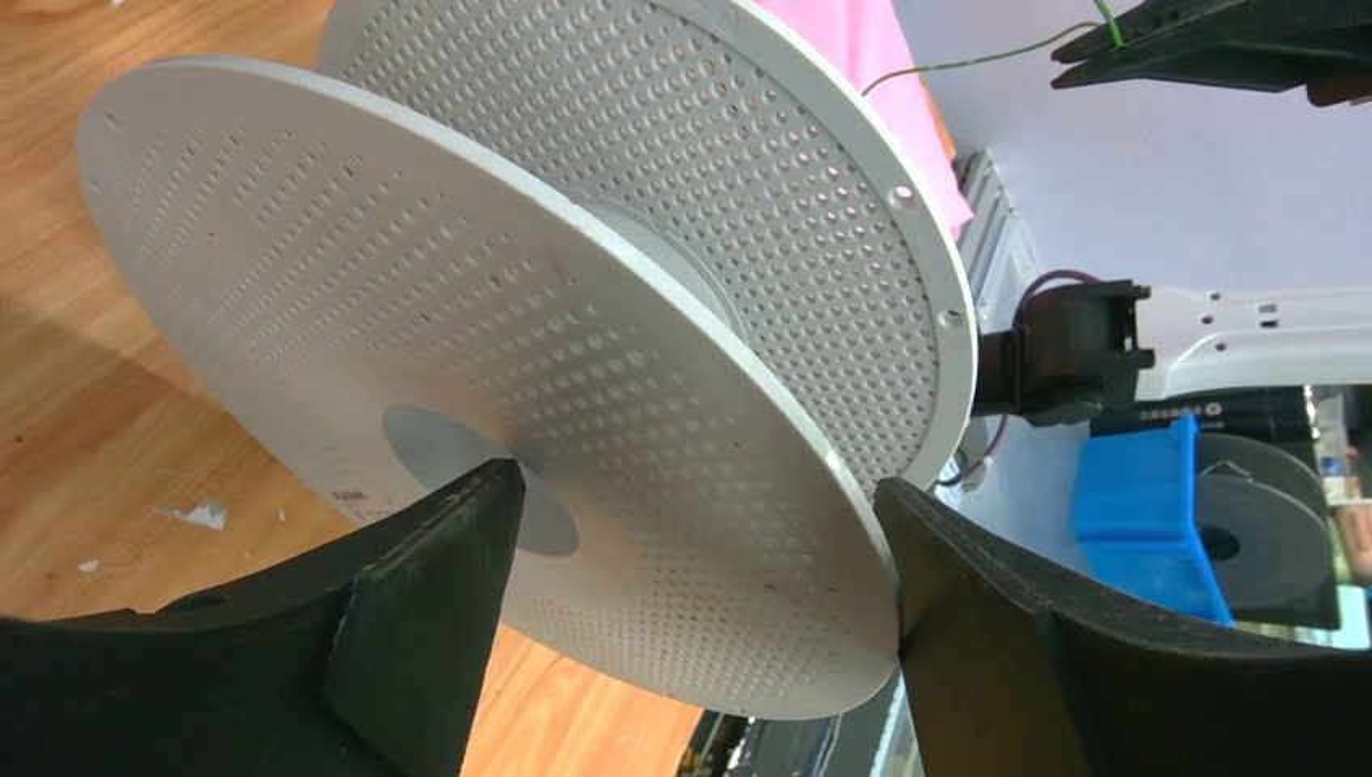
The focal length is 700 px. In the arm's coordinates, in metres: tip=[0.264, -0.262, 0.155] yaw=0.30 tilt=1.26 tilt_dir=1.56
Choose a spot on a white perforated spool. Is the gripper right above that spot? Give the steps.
White perforated spool: pixel (387, 292)
Going straight down, the gripper lands at: (417, 517)
Offset right in the image ≈ -0.066 m
Offset up in the image ≈ 0.025 m
Image right, in the arm's axes = (cos(yaw), sin(yaw)) = (cos(0.30), sin(0.30)) = (0.955, 0.296)
Image up, in the arm's axes = (-sin(yaw), cos(yaw)) = (-0.296, 0.955)
Move = offset right × image right + offset up × image up = -0.066 × (0.955, 0.296) + 0.025 × (-0.296, 0.955) = (-0.070, 0.004) m
Goal = tip + move = (0.264, -0.262) + (-0.070, 0.004) = (0.194, -0.258) m
Length of the move = √((-0.070)² + 0.004²) = 0.070 m
Lined up (within 0.02 m)? 0.070 ≥ 0.02, so no
